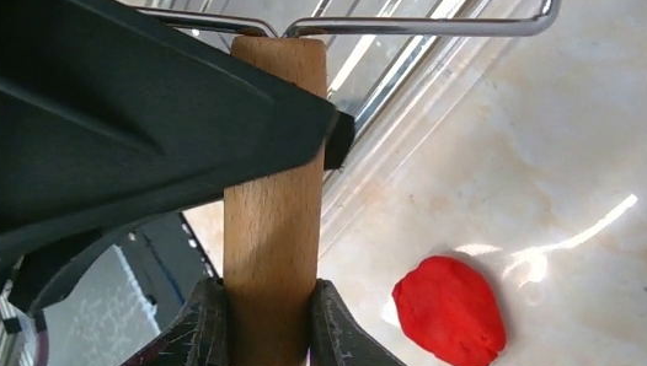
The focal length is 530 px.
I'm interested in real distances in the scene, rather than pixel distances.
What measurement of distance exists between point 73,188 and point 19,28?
3.3cm

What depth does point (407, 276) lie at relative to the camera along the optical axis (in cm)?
31.2

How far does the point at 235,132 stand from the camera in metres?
0.10

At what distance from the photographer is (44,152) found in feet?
0.35

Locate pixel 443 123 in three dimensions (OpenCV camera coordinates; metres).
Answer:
(0.067, -0.033, 0.307)

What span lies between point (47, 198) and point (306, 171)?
0.06 metres

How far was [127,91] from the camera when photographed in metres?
0.10

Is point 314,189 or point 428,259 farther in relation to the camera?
point 428,259

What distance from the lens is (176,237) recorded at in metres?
0.50

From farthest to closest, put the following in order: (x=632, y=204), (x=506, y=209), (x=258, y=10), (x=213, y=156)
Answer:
(x=258, y=10), (x=506, y=209), (x=632, y=204), (x=213, y=156)

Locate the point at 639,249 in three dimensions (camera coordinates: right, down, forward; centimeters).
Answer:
(14.2, 3.1, 24.7)

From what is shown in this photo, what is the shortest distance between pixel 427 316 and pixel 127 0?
426 millimetres

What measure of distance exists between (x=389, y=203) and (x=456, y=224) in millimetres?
47

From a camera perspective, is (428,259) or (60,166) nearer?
(60,166)

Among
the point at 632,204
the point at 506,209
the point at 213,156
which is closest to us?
the point at 213,156

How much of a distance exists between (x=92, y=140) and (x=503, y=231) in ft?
0.77

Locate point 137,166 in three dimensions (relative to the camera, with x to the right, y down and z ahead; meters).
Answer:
(-0.038, -0.003, 0.106)

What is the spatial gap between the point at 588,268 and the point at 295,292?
0.634 feet

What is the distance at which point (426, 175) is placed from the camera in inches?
12.50

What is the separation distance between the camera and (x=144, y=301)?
0.55 meters

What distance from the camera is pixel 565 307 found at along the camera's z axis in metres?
0.27

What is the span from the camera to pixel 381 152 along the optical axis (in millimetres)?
337

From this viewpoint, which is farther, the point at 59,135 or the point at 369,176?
the point at 369,176
